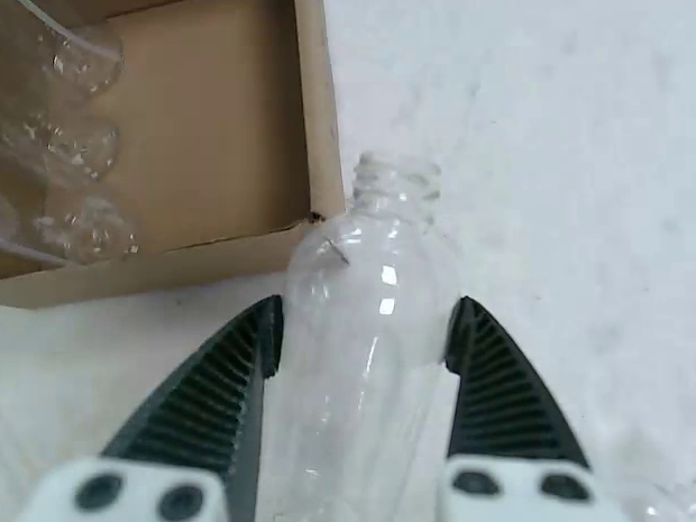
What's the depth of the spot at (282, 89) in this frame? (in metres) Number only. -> 0.249
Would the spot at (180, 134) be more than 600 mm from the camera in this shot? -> no
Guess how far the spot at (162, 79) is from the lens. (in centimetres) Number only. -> 26.8
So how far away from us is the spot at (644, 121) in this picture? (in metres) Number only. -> 0.210
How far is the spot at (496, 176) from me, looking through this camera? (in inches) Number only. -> 8.5
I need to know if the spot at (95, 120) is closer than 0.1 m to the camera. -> no
